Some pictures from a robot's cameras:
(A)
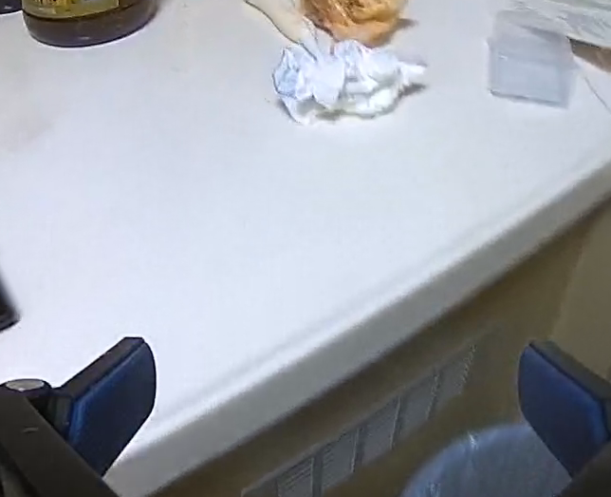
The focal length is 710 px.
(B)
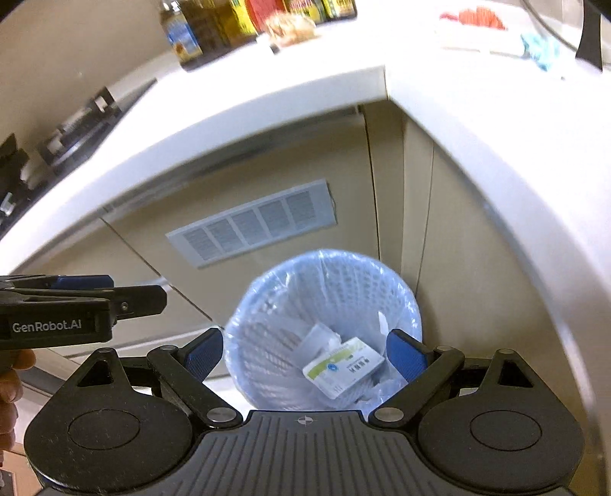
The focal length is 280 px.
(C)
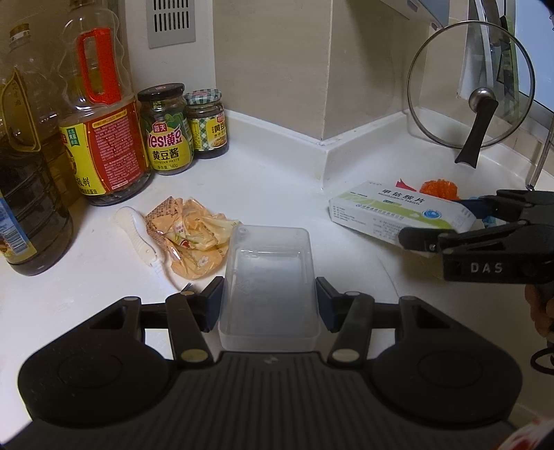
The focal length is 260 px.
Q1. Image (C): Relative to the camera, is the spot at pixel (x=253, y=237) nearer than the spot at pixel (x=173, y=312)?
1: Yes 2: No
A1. 2

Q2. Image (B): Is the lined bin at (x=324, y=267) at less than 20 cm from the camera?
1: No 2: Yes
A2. 1

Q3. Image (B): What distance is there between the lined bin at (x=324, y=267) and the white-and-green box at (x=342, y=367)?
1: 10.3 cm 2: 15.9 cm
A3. 2

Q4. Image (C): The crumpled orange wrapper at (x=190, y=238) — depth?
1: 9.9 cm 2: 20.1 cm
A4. 2

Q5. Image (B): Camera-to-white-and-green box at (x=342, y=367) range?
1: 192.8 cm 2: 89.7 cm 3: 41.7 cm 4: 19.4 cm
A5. 3

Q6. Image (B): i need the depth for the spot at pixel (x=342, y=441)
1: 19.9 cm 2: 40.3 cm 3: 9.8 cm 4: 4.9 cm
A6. 4

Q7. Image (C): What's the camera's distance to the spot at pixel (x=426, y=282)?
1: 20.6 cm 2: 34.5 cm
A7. 1

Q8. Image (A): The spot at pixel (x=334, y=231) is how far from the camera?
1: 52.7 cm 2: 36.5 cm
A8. 2

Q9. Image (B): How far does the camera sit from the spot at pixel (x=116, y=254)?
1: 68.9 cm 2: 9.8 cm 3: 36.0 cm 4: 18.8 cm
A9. 3

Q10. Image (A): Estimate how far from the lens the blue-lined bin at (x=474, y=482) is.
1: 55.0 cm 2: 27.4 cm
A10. 1

